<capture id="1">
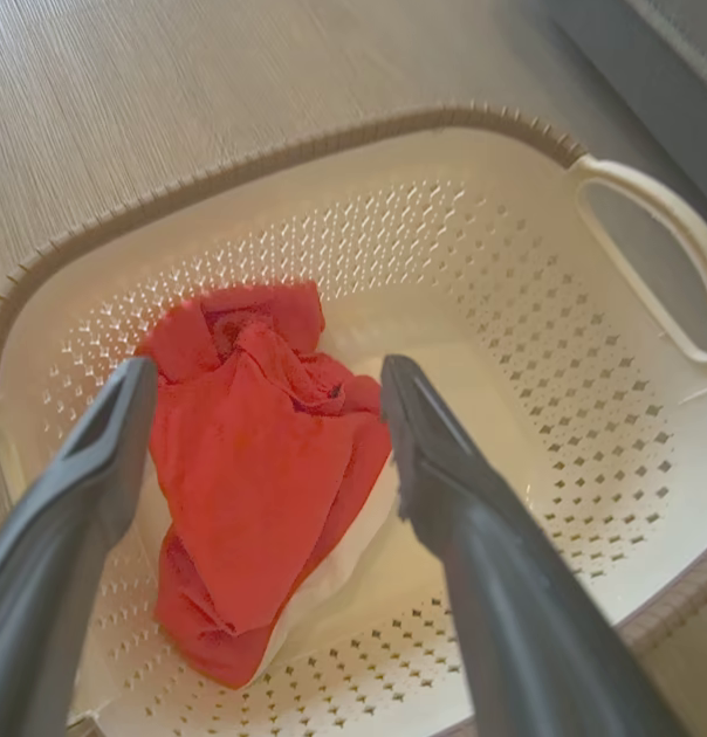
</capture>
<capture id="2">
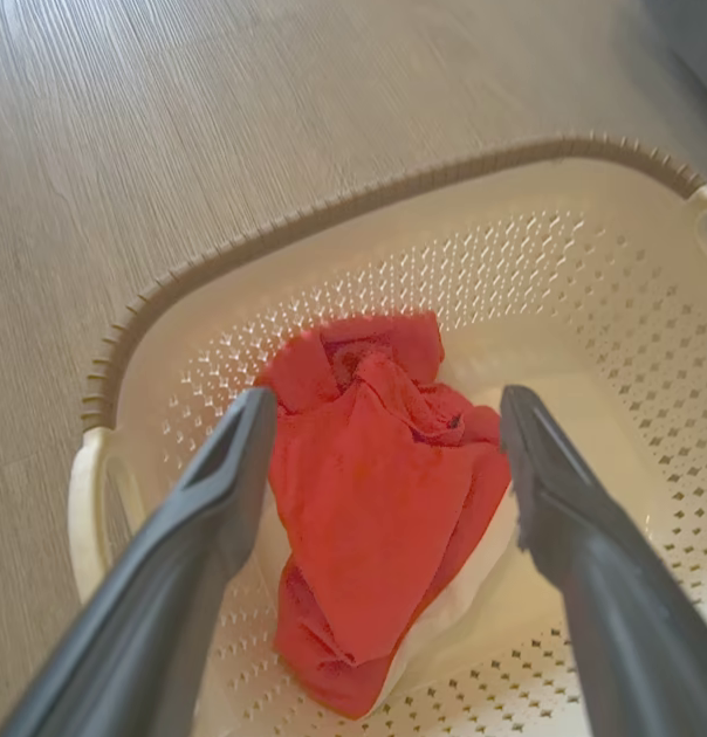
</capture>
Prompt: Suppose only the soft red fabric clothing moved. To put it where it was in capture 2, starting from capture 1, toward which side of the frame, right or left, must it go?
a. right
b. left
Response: a. right

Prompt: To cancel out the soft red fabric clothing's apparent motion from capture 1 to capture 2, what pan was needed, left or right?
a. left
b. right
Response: b. right

